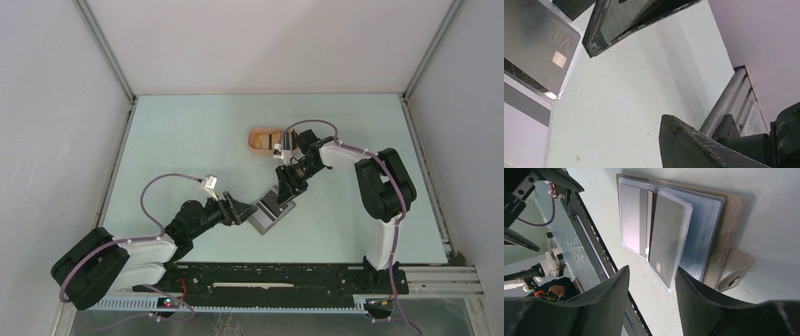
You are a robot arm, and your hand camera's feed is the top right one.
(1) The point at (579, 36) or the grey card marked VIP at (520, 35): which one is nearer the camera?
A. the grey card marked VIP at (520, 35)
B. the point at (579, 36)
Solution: A
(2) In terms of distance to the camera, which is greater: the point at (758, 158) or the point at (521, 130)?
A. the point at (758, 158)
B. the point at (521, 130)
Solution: A
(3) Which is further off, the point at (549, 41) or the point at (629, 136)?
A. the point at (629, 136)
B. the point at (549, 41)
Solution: A
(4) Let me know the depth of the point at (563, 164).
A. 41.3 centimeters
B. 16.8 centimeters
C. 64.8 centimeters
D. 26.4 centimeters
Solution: D
